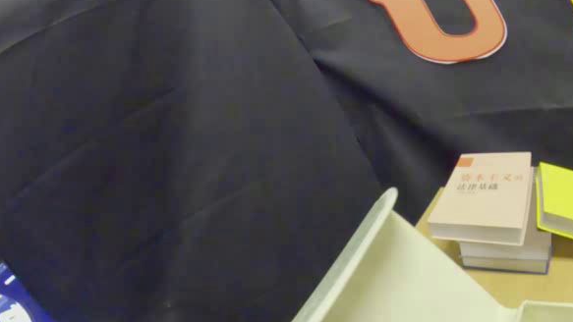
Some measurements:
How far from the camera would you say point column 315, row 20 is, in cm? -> 85.7 cm
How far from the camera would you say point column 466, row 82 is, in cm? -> 66.4 cm
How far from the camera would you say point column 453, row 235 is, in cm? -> 43.9 cm
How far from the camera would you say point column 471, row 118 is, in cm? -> 69.8 cm
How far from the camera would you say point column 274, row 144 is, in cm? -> 83.2 cm
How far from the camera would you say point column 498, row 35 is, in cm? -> 53.8 cm
